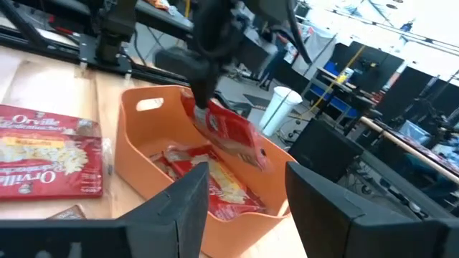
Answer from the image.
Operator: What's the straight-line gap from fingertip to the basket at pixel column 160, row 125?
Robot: 0.356m
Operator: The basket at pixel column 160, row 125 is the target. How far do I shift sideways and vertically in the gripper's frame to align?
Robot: left by 0.138m / down by 0.089m
